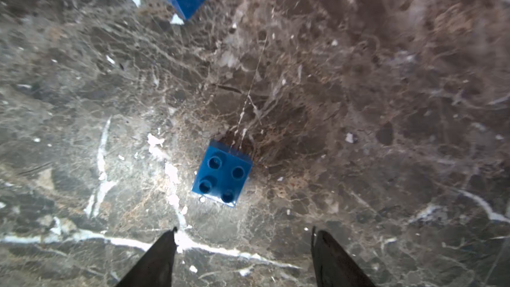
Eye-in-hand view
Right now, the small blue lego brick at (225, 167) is 47 mm from the gripper tips.
